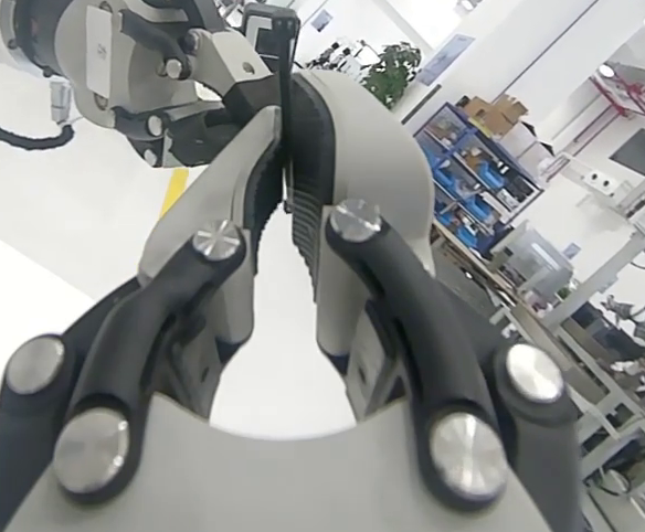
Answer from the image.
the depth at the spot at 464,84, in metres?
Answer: The camera is 5.438 m from the spot at 464,84.
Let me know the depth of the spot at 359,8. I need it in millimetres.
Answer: The spot at 359,8 sits about 9482 mm away.
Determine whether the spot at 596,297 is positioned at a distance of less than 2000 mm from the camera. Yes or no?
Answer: no
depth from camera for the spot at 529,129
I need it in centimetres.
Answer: Close to 533.1 cm.
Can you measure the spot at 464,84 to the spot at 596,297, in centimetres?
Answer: roughly 246.8 cm
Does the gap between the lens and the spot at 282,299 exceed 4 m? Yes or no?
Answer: no
